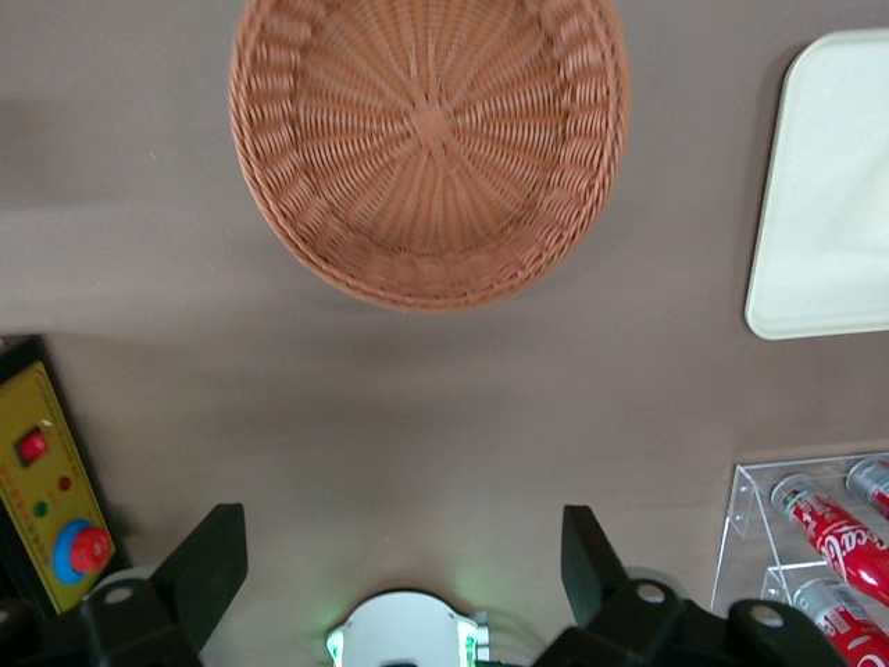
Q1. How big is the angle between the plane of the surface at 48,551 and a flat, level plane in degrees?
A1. 88

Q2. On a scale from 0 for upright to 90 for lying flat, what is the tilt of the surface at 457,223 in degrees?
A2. 89

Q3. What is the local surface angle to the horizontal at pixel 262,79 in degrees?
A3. 59

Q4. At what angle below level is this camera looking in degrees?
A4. 67

